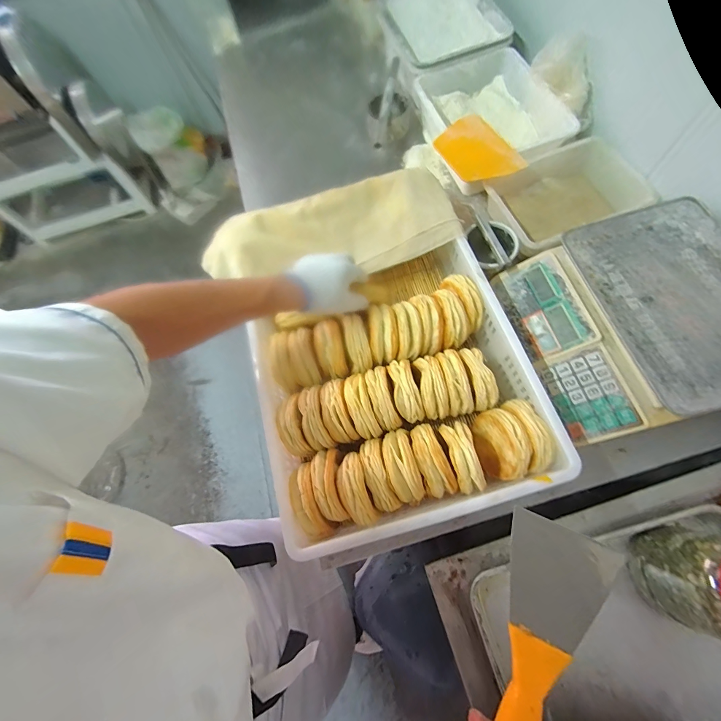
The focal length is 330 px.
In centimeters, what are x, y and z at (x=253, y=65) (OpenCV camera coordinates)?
(-42.0, -116.0, 129.9)

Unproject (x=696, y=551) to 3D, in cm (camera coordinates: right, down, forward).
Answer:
(42.6, 24.2, 41.9)

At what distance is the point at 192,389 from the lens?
5.425 feet

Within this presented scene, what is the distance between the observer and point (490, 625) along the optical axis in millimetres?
501

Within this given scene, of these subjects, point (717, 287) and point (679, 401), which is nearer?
point (679, 401)

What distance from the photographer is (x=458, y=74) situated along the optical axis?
885 millimetres

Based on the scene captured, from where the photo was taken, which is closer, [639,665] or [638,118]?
[639,665]

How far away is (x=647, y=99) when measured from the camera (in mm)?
1341

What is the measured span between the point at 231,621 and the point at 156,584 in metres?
0.106

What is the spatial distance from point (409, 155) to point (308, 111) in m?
0.378

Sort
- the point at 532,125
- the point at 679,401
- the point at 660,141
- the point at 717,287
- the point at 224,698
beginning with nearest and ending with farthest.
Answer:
the point at 224,698 < the point at 679,401 < the point at 717,287 < the point at 532,125 < the point at 660,141

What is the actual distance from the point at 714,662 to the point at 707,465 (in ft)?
0.929

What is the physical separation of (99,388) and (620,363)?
693 mm

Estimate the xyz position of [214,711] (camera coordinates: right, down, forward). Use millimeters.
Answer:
(-113, 271, 255)

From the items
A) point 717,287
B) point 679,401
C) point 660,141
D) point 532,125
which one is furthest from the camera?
point 660,141

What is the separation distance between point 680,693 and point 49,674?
746mm

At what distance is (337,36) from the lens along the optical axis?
1.314 m

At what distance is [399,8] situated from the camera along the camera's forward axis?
3.269 ft

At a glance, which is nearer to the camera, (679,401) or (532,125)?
(679,401)

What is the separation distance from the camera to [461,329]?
0.561m

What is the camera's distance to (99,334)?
0.310m

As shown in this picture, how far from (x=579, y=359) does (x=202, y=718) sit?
2.072 feet

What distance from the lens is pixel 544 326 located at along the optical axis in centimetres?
58.5
